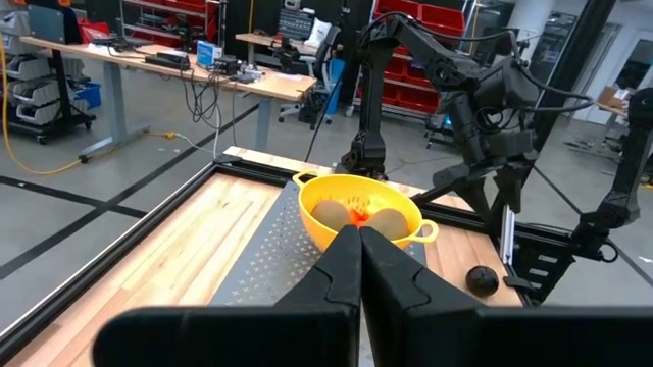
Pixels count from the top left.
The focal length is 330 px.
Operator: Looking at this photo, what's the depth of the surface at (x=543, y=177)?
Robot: Roughly 3.56 meters from the viewpoint.
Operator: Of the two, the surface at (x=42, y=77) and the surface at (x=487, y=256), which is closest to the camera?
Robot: Looks like the surface at (x=487, y=256).
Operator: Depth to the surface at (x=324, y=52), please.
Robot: Close to 3.60 meters.
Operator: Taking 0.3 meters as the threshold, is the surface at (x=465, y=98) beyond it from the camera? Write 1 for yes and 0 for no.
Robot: 1
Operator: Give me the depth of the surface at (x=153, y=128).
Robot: The depth is 3.12 meters.
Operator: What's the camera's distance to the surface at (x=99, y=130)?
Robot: It's 2.89 meters away.
